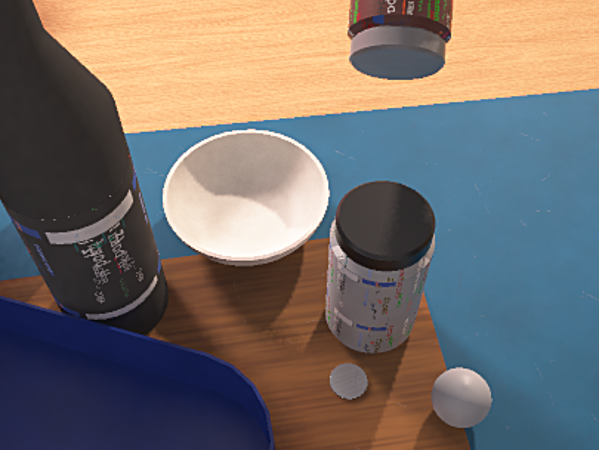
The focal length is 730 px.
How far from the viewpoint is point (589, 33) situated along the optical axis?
1.76 metres

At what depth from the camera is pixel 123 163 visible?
39.2 cm

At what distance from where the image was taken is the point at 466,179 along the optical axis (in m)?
0.59

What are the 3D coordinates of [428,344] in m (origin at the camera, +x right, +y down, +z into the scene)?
(0.088, 0.082, 0.504)

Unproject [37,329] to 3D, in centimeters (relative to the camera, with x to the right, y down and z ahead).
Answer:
(-17.7, 7.1, 48.5)

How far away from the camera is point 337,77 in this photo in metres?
1.68

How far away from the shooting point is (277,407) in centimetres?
47.7

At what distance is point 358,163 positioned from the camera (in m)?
0.60

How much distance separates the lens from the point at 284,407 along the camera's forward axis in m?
0.48

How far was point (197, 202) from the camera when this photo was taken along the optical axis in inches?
22.30

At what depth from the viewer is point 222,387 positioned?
1.533 feet
